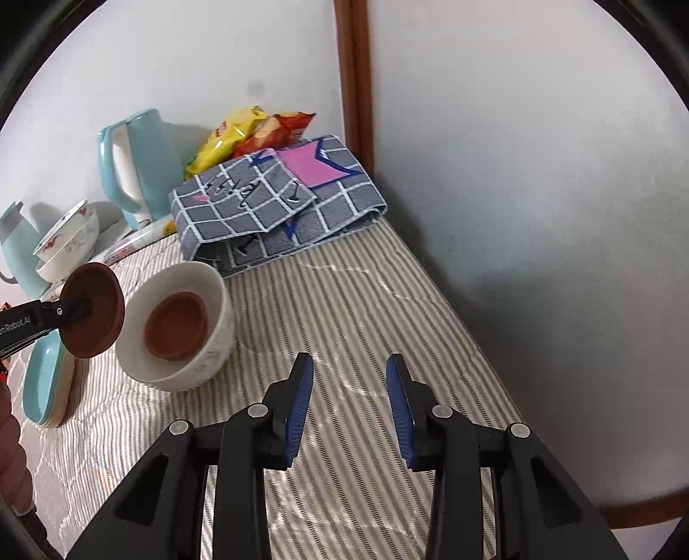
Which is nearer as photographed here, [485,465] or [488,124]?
[485,465]

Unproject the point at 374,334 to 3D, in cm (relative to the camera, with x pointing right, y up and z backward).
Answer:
(2.2, -3.6, -23.4)

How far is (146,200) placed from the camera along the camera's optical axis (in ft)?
1.04

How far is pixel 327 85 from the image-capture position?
0.44 meters

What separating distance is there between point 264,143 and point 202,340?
288 mm

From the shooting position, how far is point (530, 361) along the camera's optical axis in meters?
0.30

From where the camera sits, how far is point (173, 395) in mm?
195

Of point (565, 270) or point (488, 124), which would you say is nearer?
point (565, 270)

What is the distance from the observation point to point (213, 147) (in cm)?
36.4

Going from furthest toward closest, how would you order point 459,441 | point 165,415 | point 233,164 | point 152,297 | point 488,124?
1. point 233,164
2. point 488,124
3. point 152,297
4. point 165,415
5. point 459,441

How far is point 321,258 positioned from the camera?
296 millimetres

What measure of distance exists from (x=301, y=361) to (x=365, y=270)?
18.6 cm

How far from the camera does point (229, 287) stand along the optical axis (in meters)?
0.27

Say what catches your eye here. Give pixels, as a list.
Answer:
- blue jug (18,250)
- white bowl (214,331)
- held brown bowl (92,311)

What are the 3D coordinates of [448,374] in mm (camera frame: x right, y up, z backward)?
(83, -69, -205)

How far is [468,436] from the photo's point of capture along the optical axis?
0.210 ft

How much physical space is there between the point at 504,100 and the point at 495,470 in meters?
0.32

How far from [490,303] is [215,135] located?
0.55 m
